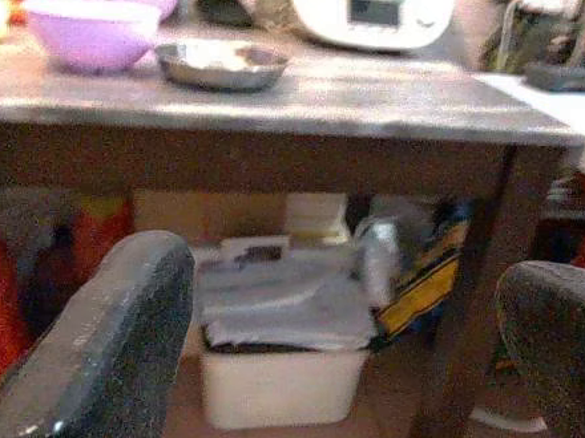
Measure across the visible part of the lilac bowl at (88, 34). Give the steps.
Real span ~ 12.6 cm
Opposite edges: (30, 30), (154, 39)
Span in pixels = sqrt((154 - 30)**2 + (39 - 30)**2) = 124 px
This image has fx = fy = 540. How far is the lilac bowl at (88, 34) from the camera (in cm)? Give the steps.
Depth = focal length * real span / span in pixels = 540 * 12.6 / 124 = 54.9 cm
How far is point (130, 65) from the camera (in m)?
0.614
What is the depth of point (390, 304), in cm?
116.5
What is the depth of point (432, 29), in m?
0.910
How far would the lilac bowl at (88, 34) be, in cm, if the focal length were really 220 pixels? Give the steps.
Depth = focal length * real span / span in pixels = 220 * 12.6 / 124 = 22.4 cm
